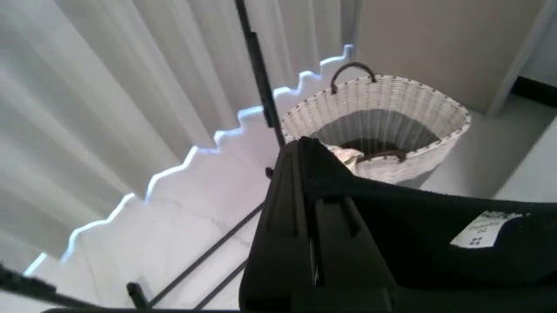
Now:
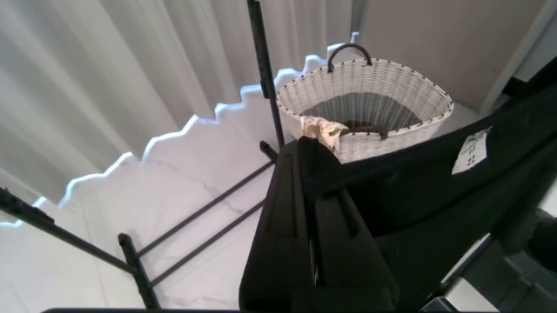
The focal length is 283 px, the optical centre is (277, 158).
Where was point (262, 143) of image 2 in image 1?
[268, 169]
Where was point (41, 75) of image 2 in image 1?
[32, 127]
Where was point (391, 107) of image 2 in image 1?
[400, 122]
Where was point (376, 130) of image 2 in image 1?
[393, 154]
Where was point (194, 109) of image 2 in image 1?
[193, 140]
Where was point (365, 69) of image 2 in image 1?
[370, 86]
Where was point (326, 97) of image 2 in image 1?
[332, 119]
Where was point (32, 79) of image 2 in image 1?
[24, 133]
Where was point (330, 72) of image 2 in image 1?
[333, 93]
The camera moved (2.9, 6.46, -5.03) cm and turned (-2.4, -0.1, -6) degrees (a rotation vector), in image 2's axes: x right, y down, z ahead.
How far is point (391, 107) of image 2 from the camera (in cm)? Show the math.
Match in image 1: (400, 122)
Lens distortion: small
Corrected for the turn = (400, 122) rotated by (2.4, 0.1, 6) degrees = (405, 123)
Parallax in y = 123 − 107 = 16 px
Pixels from centre = 123 − 158 = -35 px
Depth = (focal length × move down − pixels from centre × move ahead) / parallax = (283 × 6.46 − (-35) × (-5.03)) / 16 = (1828.18 − 176.05) / 16 = 1652.13 / 16 = 103.3 cm
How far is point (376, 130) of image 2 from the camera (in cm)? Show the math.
Match in image 1: (393, 154)
Lens distortion: small
Corrected for the turn = (393, 154) rotated by (2.4, 0.1, 6) degrees = (394, 154)
Parallax in y = 154 − 130 = 24 px
Pixels from centre = 154 − 158 = -4 px
Depth = (focal length × move down − pixels from centre × move ahead) / parallax = (283 × 6.46 − (-4) × (-5.03)) / 24 = (1828.18 − 20.12) / 24 = 1808.06 / 24 = 75.3 cm
